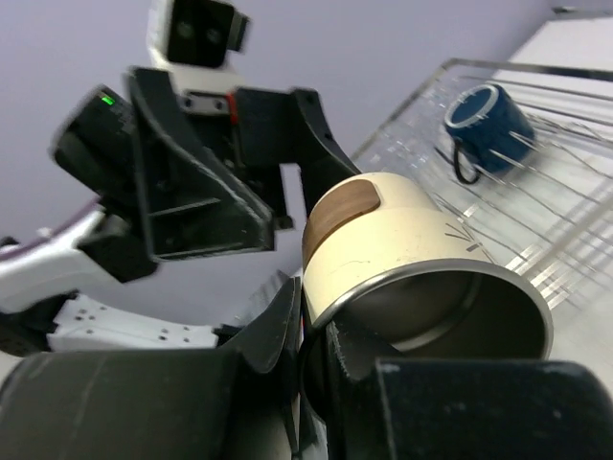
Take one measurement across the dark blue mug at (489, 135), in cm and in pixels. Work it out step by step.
Physical span ≈ 11.6 cm
Edge pixels: (473, 88), (502, 173)
Apparent span = √((502 - 473)² + (173 - 88)²) = 90 px
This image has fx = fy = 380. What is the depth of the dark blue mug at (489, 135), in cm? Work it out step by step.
Depth = focal length × physical span / apparent span = 380 × 11.6 / 90 = 49.0 cm
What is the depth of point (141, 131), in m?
0.187
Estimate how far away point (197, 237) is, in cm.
18.0
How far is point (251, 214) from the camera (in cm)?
14.7
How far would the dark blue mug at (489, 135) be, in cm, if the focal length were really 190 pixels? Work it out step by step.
Depth = focal length × physical span / apparent span = 190 × 11.6 / 90 = 24.5 cm
